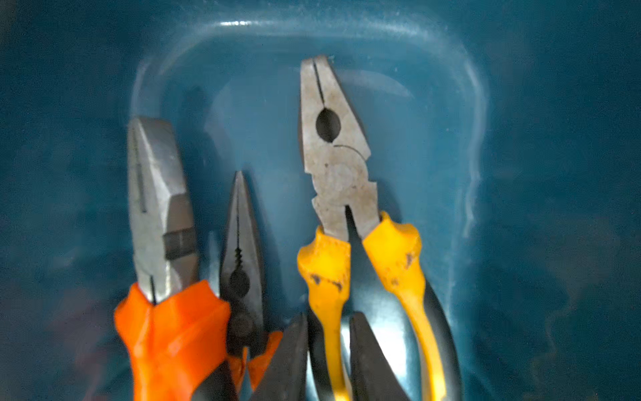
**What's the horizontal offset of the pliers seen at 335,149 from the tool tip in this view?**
0.4 centimetres to the right

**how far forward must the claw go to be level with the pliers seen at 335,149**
2.0 centimetres

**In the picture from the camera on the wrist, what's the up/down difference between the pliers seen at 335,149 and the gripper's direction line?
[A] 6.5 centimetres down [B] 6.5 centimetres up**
[B]

